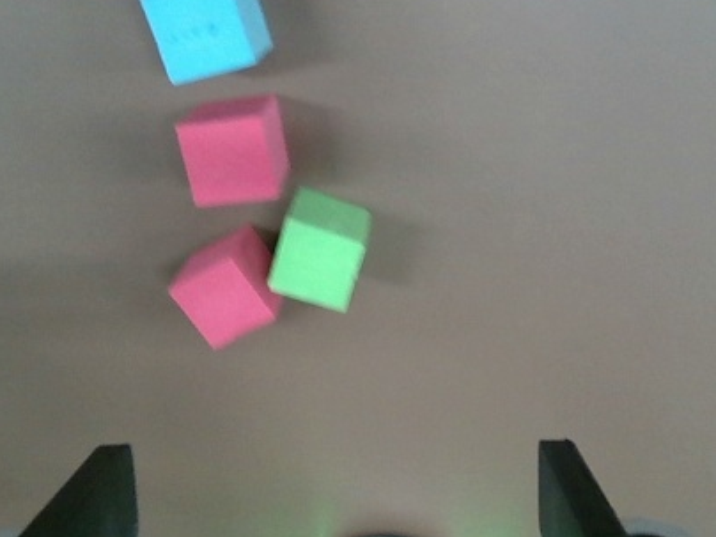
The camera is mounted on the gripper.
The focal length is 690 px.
Judging by the picture, is the pink foam cube at pixel column 220, row 287 right of the gripper or left of it?
left
The blue block at pixel column 208, row 18 stays where it is. Does the pink foam cube at pixel column 220, row 287 need to move up or down in the image to get there?
up
which way sideways does the blue block at pixel column 208, row 18 need to go in the picture to line up with the gripper?
right
Would the gripper's fingertips pass the pink foam cube at pixel column 220, row 287 on a forward move of 80 centimetres? Yes or no?
yes
